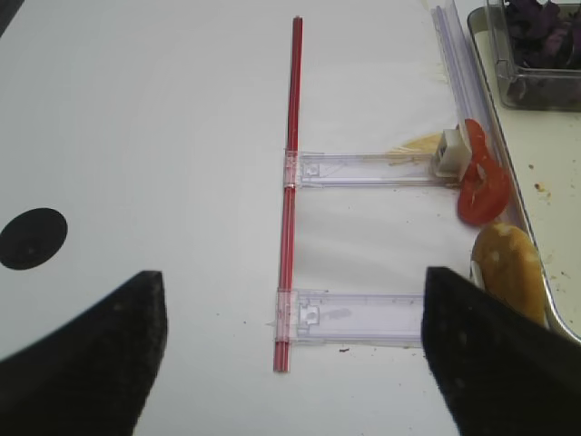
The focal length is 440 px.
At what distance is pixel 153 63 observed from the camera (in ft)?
1.660

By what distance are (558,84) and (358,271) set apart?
25.0 cm

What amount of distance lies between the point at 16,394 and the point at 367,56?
47.8cm

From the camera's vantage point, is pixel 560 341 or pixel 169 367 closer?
pixel 560 341

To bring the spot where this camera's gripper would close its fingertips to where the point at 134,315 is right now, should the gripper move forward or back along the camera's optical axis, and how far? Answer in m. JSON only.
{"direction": "back", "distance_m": 0.022}

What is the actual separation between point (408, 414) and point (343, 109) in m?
0.278

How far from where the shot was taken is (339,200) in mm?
388

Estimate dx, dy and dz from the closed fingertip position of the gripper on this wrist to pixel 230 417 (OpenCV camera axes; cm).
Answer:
(-4.2, 11.9, 17.9)

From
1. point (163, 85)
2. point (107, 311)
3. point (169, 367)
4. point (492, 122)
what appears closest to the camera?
point (107, 311)

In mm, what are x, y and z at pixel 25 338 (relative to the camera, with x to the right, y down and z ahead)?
(-201, 107, 339)

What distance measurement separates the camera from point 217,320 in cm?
33.7

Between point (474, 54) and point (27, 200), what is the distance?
457mm

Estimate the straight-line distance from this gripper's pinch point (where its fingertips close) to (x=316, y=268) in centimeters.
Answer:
23.5

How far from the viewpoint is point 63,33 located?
21.58 inches

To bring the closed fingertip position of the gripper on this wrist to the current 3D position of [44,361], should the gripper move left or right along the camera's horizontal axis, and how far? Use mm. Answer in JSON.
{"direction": "left", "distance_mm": 42}

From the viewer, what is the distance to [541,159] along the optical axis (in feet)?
1.298

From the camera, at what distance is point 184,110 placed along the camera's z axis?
46.2 centimetres

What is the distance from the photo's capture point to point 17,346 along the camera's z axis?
33.6 centimetres

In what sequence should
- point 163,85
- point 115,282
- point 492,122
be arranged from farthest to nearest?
point 163,85
point 492,122
point 115,282

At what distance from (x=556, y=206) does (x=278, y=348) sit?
0.832ft

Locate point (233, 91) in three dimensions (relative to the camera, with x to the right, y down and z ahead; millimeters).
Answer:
(-61, -112, 472)

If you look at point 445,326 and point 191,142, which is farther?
point 191,142

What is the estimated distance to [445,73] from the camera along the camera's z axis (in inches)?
18.33

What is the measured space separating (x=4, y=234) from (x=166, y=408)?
21.7 centimetres

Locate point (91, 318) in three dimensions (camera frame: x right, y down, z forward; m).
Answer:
(-0.040, 0.024, 0.090)

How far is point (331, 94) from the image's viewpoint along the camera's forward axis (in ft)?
1.512
